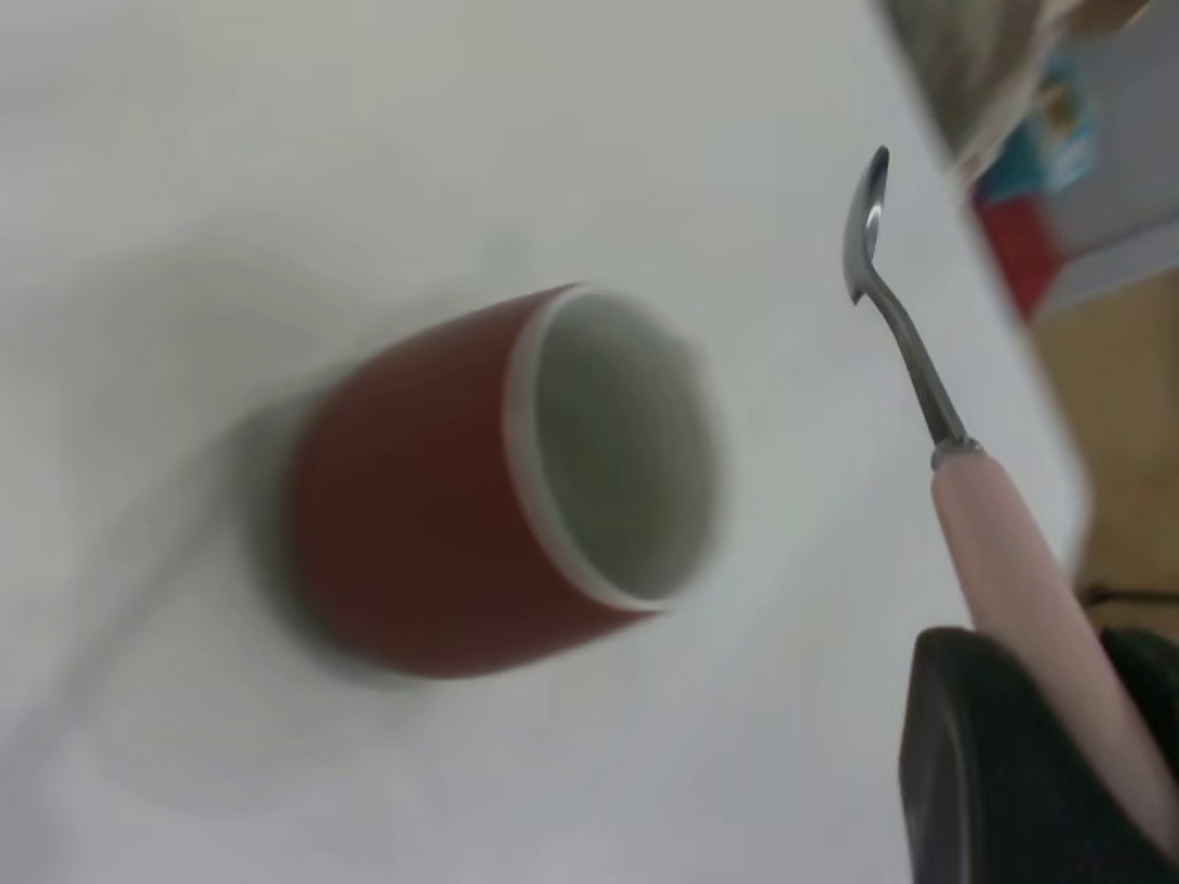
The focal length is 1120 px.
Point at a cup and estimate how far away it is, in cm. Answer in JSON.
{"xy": [501, 492], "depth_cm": 23.3}
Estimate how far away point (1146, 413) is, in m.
2.13
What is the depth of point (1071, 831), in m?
0.09
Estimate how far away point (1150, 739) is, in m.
0.10
